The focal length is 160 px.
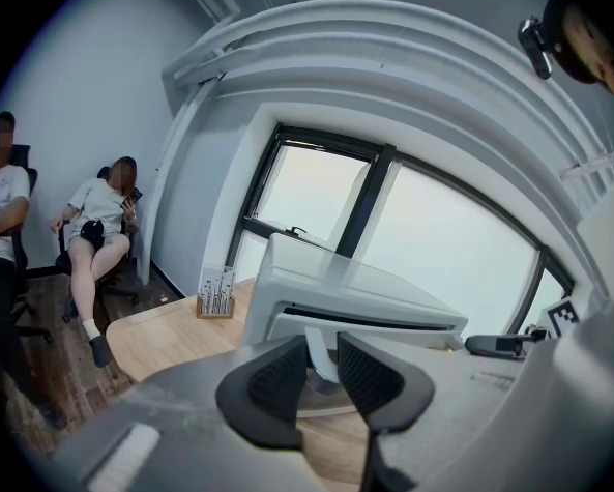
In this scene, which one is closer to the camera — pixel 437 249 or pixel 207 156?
pixel 437 249

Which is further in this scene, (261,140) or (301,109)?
(261,140)

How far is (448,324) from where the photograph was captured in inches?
7.80

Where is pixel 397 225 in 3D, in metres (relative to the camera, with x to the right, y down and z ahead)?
(0.601, -0.144, 0.946)

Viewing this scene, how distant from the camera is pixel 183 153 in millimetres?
1164

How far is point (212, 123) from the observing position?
42.13 inches

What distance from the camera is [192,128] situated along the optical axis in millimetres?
1094

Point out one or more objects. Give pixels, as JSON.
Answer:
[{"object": "door handle", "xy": [319, 358]}]

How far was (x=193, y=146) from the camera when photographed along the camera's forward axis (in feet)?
3.771

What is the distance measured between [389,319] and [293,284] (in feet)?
0.400

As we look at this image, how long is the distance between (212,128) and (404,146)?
1.503 meters

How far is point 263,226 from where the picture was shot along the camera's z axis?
1.201 m

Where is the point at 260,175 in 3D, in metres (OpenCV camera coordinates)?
(-0.387, -0.583, 1.209)

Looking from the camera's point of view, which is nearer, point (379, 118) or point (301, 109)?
point (379, 118)

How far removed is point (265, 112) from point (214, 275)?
123.6cm

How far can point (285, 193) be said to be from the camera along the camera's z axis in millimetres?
1215

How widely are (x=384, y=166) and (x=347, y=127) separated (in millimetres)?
366

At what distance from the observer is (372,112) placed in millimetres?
674
